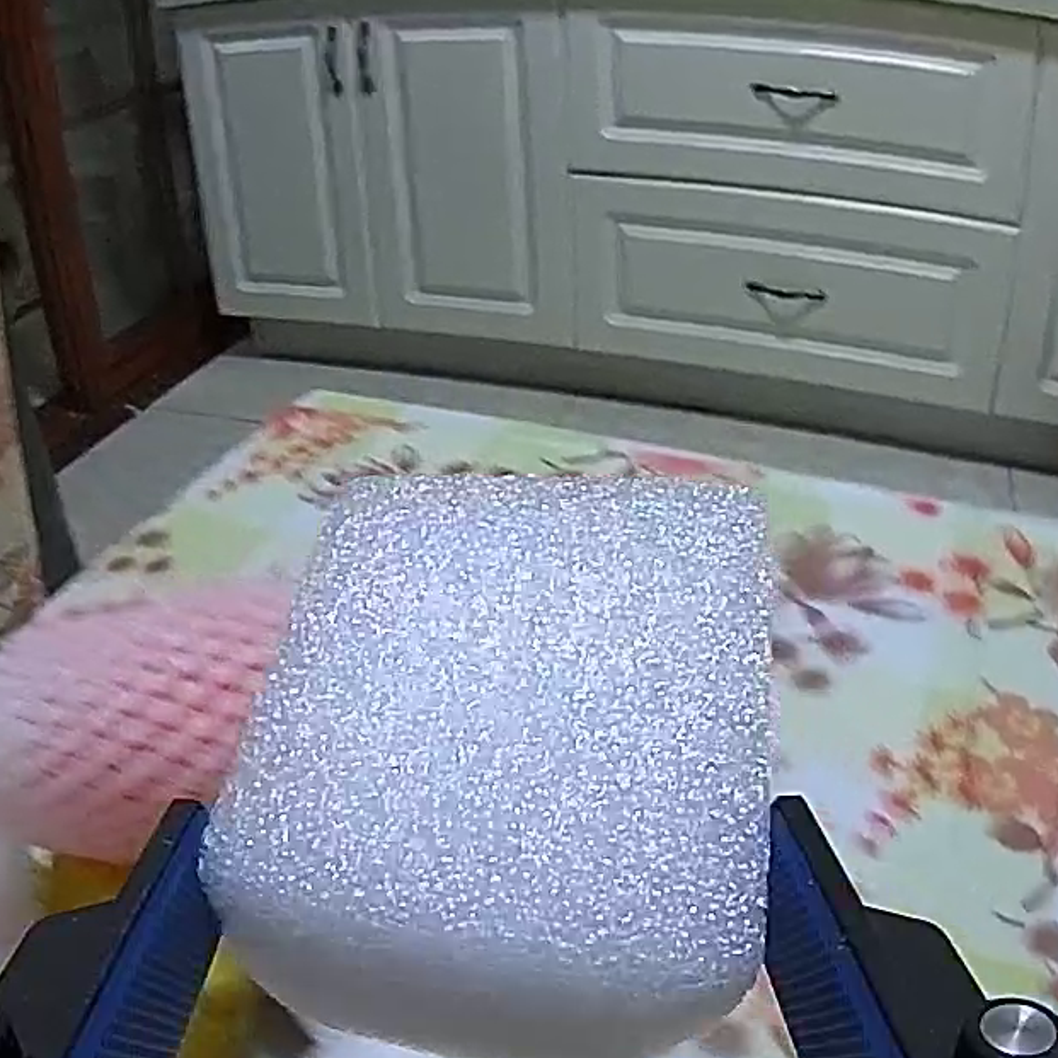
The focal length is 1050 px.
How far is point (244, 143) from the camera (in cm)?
181.8
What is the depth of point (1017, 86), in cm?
125.7
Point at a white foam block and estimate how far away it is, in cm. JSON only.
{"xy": [484, 833], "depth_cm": 10.5}
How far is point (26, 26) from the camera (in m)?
1.578
